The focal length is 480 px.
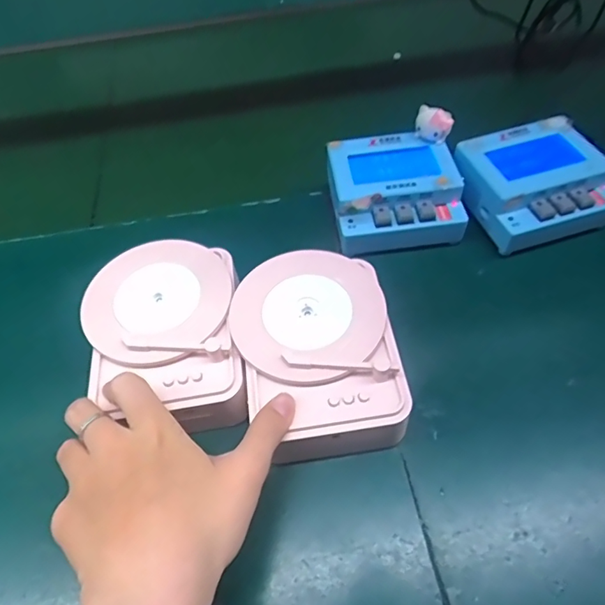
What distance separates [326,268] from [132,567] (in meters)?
0.212

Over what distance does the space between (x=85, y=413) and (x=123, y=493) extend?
0.066 m

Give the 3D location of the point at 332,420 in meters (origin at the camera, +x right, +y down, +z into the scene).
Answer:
(0.018, 0.069, 0.279)

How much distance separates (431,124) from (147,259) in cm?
25.2

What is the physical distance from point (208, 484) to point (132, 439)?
5.4 cm

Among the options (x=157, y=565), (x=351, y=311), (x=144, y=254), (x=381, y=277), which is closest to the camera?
(x=157, y=565)

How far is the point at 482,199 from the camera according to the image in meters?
0.388

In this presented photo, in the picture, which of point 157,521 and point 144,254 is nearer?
point 157,521

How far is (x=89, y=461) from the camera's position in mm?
250

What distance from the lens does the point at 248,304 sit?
1.049ft

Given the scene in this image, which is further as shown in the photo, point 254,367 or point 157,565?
point 254,367

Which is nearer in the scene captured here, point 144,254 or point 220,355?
point 220,355

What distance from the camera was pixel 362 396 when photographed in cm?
28.4

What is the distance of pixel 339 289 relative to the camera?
0.322 metres

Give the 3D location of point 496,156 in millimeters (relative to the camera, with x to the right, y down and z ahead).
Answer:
(160, -120, 393)

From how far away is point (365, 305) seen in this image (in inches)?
12.37

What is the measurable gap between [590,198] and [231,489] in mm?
350

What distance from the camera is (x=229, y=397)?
0.291 metres

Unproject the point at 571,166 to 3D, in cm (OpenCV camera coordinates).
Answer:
(21.6, -10.9, 38.3)

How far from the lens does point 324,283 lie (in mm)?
327

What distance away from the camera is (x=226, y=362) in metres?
0.303

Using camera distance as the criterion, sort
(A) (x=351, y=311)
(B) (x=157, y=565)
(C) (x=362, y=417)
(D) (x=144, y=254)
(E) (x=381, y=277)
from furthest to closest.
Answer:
(E) (x=381, y=277) → (D) (x=144, y=254) → (A) (x=351, y=311) → (C) (x=362, y=417) → (B) (x=157, y=565)

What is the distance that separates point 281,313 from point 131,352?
9.9 centimetres
